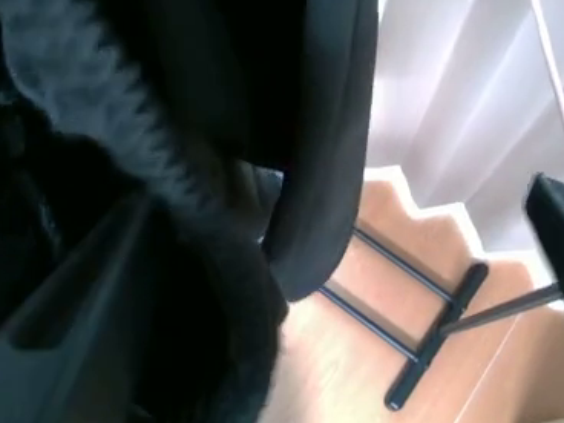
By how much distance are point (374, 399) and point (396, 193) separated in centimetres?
51.5

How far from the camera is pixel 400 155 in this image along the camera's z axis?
3.947ft

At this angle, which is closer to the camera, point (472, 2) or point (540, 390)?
point (472, 2)

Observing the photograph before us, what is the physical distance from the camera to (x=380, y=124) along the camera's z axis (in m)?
1.07

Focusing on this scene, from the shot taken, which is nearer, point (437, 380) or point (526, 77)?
point (526, 77)

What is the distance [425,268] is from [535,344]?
31.8 cm

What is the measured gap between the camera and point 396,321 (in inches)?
46.92

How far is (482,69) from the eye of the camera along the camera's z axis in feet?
2.44

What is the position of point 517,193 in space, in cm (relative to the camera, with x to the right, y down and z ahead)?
(47.1, -3.6, 96.3)

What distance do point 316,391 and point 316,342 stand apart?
111 millimetres

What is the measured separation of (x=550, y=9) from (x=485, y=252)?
730mm

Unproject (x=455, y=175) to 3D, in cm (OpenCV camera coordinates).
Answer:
(37.7, -7.8, 105.0)

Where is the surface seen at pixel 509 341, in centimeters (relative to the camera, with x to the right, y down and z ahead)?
(55.4, 31.4, 116.8)

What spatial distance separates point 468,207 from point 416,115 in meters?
0.33

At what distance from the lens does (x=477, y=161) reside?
0.99 m

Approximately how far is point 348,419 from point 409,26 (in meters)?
0.84

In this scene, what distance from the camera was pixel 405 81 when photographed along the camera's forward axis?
917 millimetres

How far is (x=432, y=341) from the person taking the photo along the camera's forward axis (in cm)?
114.3

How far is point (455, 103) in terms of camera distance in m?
0.86

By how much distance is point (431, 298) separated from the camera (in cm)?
120.7

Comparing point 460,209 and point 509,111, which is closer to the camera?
point 509,111
